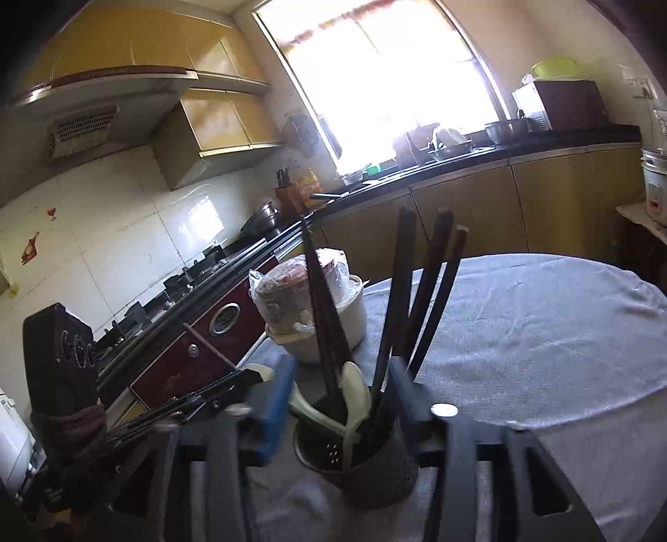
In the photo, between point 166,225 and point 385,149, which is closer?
point 166,225

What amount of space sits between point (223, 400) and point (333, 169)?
5.276ft

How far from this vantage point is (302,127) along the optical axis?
4.549 feet

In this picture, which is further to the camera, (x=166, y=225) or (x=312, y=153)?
(x=312, y=153)

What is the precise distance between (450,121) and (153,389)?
1801 mm

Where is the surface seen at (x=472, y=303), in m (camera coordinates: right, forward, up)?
(0.220, 0.376, -0.016)

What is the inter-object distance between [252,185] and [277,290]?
1509mm

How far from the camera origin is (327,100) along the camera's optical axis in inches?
51.51

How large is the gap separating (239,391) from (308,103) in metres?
1.746

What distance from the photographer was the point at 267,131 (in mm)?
1330

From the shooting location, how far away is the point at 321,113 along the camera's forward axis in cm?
137.0

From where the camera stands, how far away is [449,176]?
829 mm

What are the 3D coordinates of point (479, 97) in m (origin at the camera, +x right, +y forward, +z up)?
(0.857, 1.029, 1.191)

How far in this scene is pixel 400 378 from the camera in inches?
3.98

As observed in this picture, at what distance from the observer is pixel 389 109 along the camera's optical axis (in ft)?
4.097

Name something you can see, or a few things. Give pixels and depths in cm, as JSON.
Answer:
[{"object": "perforated metal utensil holder", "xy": [367, 467], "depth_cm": 13.7}, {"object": "grey cloth", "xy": [542, 332], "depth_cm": 25.0}]

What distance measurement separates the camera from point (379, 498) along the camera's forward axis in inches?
6.38

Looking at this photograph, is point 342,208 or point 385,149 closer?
point 342,208
